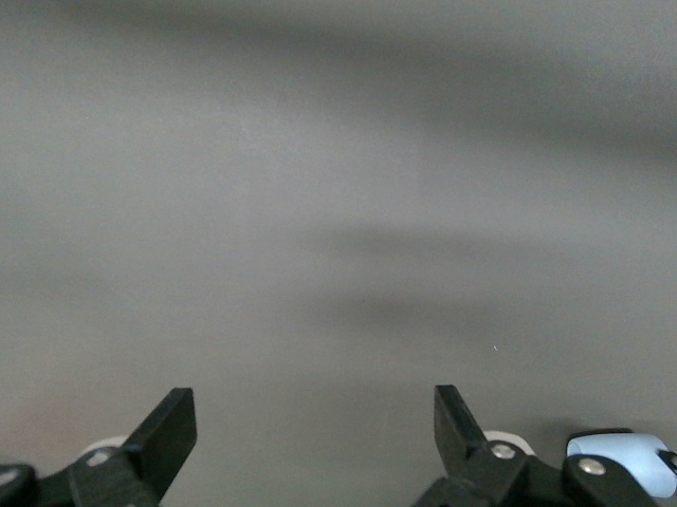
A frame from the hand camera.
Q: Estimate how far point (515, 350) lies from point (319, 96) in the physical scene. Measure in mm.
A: 413
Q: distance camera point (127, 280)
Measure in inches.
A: 20.2
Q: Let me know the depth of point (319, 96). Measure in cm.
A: 47.1
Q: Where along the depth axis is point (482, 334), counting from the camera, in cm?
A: 54.5
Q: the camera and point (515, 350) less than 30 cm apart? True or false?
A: false
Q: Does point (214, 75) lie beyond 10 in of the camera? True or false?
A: true
